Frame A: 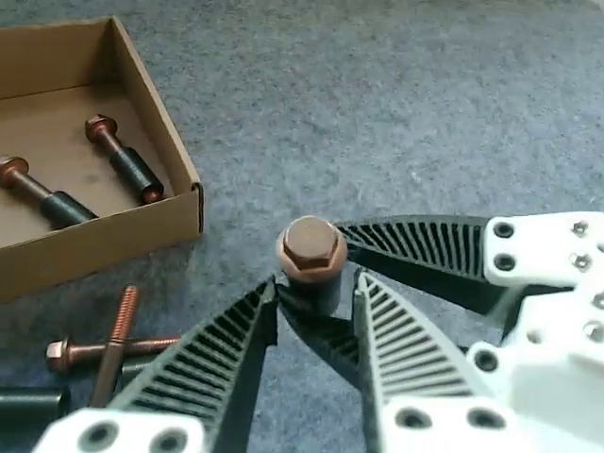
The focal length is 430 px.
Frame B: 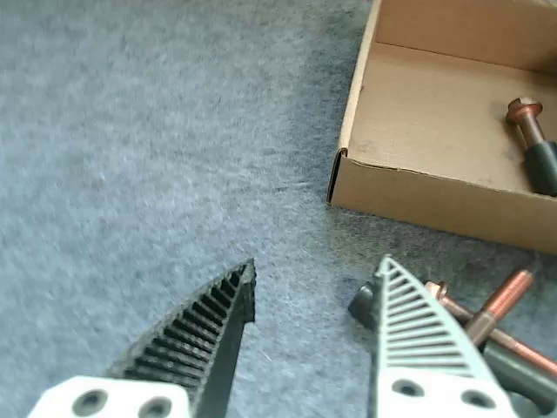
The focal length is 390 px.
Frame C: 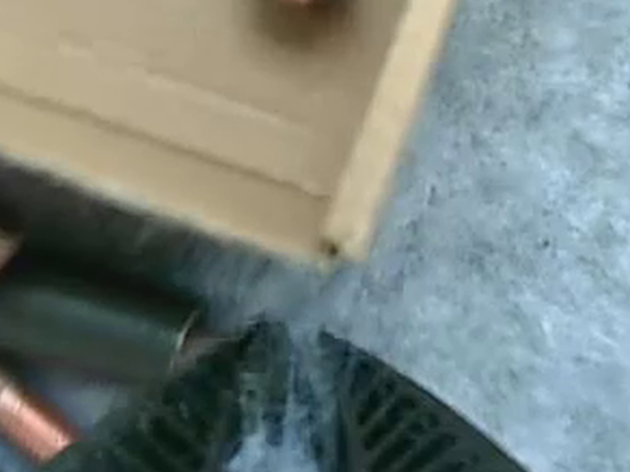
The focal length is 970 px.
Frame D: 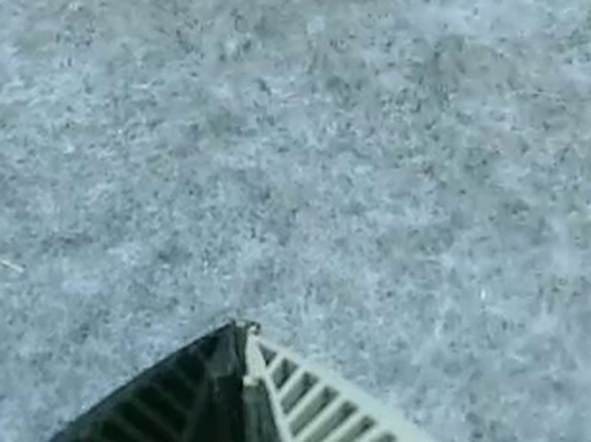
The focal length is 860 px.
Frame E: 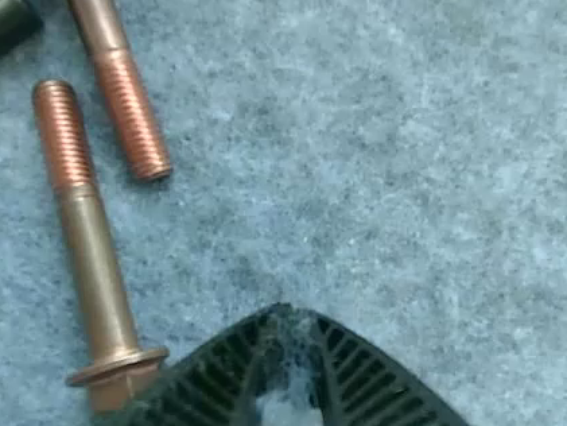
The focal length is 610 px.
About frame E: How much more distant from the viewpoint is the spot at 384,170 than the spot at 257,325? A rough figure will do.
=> ~2 centimetres
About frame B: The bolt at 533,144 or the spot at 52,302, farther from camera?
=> the bolt at 533,144
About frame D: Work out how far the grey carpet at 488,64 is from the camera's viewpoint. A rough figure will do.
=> ~14 centimetres
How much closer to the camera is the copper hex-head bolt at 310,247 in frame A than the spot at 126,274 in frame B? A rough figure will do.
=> 10 centimetres
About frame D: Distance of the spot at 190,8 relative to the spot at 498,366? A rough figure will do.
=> ~8 centimetres
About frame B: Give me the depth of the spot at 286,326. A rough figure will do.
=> ~19 centimetres
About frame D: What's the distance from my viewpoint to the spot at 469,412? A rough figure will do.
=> ~13 centimetres
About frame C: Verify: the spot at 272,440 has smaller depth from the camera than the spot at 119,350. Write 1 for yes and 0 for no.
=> 1
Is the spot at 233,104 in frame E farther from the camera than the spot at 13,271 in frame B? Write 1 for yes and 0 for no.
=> 0
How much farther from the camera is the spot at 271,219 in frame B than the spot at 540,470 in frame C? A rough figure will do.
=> 7 centimetres
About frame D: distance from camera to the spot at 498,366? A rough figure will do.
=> ~13 centimetres
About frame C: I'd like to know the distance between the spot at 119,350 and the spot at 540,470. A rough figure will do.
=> ~7 centimetres
